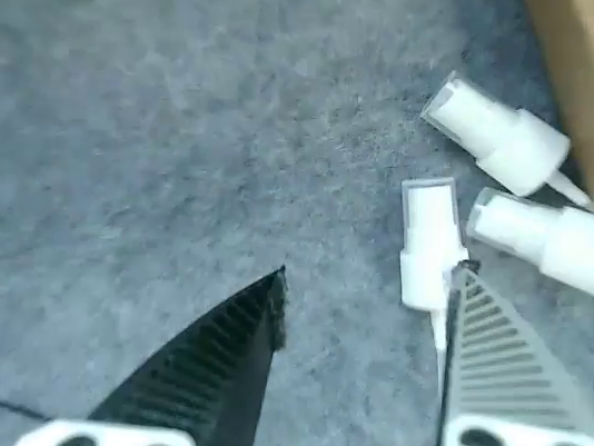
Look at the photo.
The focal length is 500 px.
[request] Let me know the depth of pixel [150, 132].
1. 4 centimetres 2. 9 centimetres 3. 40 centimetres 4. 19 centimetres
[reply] 4
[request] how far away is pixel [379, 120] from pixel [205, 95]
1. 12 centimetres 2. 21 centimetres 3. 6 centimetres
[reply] 3
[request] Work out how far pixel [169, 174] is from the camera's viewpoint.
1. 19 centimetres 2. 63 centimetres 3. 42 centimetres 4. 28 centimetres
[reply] 1
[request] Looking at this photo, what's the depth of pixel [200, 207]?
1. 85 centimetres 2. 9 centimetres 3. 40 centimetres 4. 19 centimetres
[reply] 4
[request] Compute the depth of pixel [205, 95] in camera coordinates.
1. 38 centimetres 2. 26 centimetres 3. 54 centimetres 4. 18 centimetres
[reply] 4
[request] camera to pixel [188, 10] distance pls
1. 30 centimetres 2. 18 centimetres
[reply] 2
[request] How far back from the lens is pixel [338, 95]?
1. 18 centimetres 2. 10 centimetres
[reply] 1
